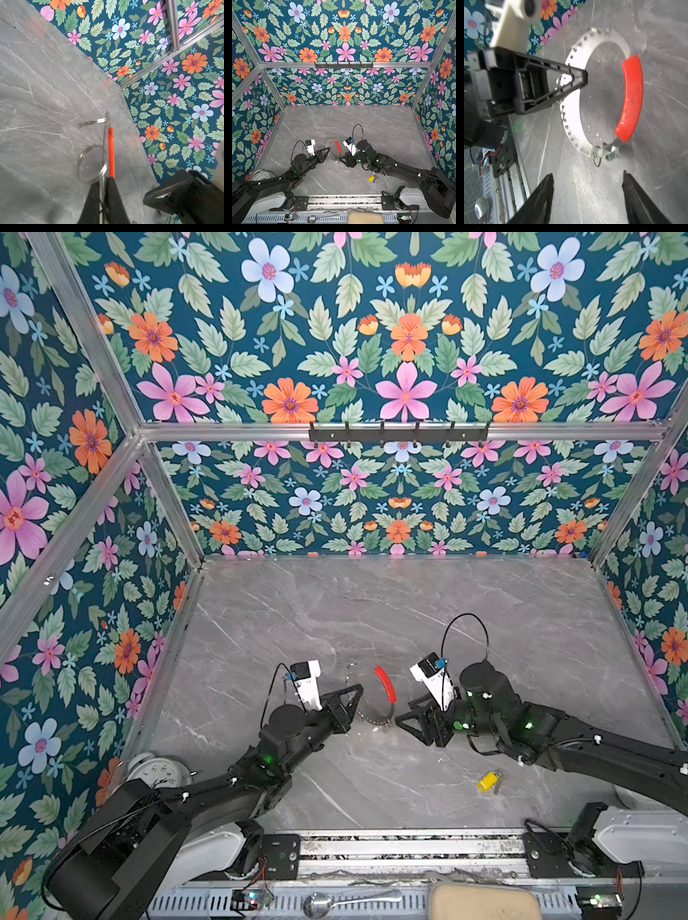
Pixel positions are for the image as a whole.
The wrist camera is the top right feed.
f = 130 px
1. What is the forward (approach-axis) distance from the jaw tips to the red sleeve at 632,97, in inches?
2.1 in.
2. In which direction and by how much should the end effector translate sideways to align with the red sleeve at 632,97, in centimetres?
Close to 4.6 cm to the right.
